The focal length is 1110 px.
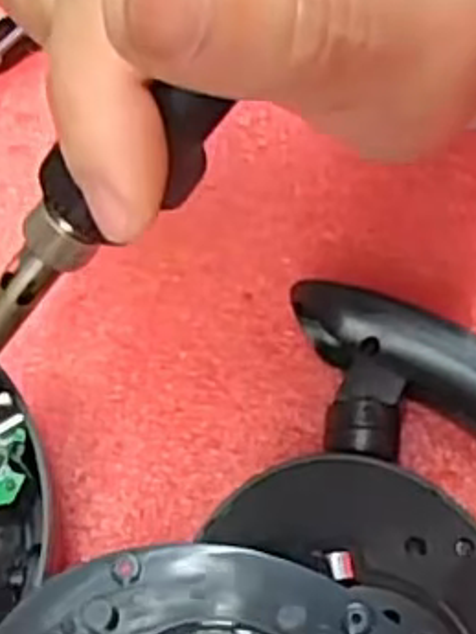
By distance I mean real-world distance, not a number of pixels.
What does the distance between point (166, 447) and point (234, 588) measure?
5.4cm

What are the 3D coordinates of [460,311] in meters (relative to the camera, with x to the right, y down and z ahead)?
(0.051, -0.001, 0.256)

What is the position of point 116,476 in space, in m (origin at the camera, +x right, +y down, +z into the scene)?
(-0.027, 0.035, 0.239)

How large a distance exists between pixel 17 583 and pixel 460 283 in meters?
0.120

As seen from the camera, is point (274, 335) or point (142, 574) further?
point (274, 335)

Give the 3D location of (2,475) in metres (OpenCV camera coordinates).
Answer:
(-0.048, 0.032, 0.221)

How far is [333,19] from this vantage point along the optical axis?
0.145m

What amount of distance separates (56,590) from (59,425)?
0.054 meters

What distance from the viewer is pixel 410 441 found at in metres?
0.244

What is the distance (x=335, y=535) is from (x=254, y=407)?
0.046m

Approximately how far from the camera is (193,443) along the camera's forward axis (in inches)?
9.52

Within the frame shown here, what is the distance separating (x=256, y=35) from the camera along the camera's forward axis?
141 mm

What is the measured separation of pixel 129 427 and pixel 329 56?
11.8 centimetres

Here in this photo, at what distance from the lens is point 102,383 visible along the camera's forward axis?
0.248 m

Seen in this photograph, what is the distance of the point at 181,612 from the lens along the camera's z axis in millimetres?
191

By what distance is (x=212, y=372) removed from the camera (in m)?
0.249

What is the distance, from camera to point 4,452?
0.731ft

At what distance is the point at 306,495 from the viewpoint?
8.25 inches
